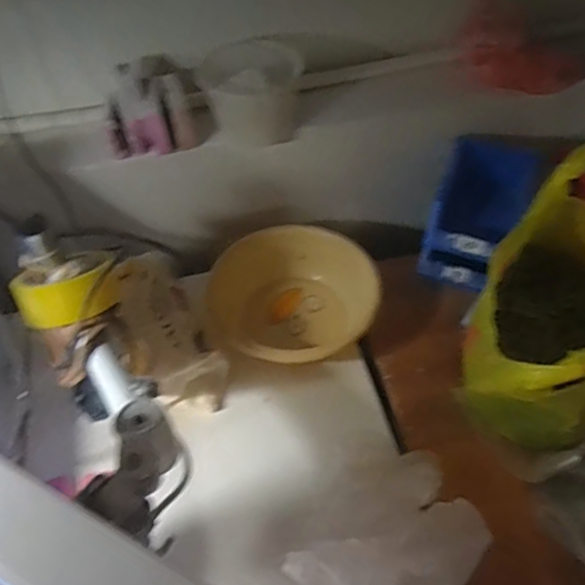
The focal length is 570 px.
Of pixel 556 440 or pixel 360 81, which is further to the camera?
pixel 360 81

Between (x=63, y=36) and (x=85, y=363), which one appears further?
(x=63, y=36)

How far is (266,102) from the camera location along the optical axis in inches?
29.34

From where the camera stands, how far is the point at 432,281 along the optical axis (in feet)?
2.798

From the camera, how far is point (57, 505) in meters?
0.499

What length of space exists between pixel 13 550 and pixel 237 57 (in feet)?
2.075

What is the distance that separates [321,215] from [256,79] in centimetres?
24.6

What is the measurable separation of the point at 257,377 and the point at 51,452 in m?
0.274

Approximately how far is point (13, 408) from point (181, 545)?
0.836 ft

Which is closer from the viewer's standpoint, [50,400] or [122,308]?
[122,308]

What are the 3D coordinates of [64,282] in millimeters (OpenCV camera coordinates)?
(-225, -10, 564)

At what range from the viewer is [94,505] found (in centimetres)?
39.4

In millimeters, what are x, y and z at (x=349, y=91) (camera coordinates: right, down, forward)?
(80, -280, 796)

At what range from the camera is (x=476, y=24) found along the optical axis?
0.830 m

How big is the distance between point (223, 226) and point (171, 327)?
0.256 meters

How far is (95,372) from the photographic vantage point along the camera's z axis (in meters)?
0.538

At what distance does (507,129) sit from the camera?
0.910m

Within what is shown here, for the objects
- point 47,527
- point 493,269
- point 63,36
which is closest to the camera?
point 47,527

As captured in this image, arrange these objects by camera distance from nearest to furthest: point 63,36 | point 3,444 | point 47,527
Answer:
1. point 47,527
2. point 3,444
3. point 63,36

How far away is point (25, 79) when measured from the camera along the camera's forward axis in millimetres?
750

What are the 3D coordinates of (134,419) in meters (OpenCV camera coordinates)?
(-0.125, 0.100, 0.450)

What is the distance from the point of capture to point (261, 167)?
2.712 ft

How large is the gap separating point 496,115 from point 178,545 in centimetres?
76.2
